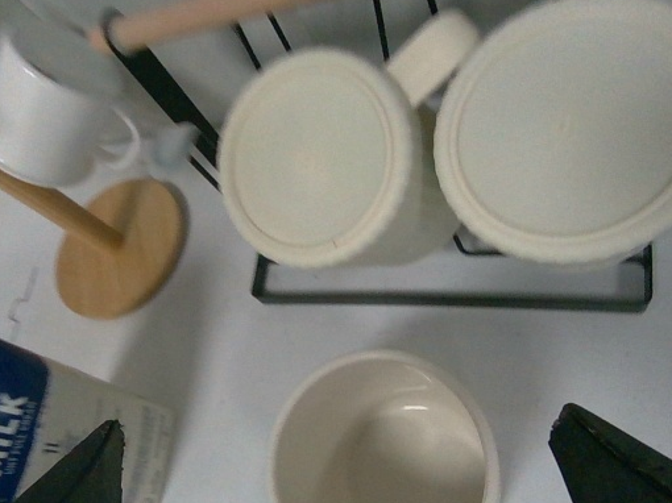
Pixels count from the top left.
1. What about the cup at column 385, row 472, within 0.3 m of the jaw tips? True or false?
True
